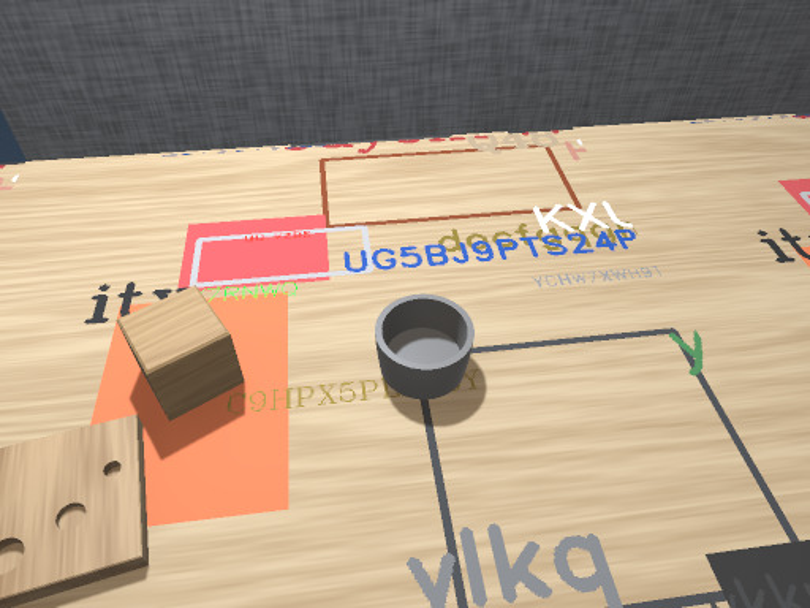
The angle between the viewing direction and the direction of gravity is 43°.
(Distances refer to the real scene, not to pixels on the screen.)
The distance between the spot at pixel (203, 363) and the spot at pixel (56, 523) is 8.0 cm.
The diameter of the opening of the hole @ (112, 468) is 0.7 cm.
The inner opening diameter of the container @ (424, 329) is 3.9 cm.
